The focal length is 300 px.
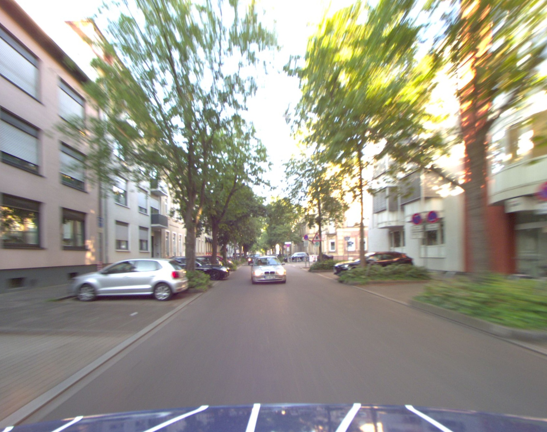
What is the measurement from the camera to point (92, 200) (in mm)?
15651

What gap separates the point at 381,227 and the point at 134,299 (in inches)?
776

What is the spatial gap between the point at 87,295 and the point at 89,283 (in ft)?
1.33

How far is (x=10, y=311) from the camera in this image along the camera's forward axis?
297 inches

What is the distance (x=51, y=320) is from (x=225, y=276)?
10.8 meters

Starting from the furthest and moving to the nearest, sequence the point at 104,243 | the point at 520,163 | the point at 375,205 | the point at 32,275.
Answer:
the point at 375,205 → the point at 104,243 → the point at 520,163 → the point at 32,275

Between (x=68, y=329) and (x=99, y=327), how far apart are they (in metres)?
0.61

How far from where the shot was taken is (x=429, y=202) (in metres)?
18.1

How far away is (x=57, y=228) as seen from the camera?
12630 millimetres

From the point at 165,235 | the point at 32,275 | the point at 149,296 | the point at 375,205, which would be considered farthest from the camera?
the point at 165,235

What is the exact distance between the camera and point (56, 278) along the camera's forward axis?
40.4 ft

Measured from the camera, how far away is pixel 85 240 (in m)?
15.3

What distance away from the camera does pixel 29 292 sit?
10738mm

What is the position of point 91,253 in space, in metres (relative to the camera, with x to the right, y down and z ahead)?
(-9.68, 2.04, 15.11)

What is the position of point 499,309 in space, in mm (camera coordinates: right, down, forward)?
(4460, 1879, 5917)

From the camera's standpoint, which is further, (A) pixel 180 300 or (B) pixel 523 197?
(B) pixel 523 197

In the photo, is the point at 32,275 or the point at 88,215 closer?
the point at 32,275

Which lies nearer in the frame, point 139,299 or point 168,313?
point 168,313

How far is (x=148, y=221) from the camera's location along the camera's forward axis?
2350cm

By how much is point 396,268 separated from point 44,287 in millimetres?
15796

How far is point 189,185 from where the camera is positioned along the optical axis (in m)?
12.6

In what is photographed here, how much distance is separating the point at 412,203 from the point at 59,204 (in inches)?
761

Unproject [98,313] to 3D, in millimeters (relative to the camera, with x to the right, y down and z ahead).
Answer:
(-4883, 2702, 7696)
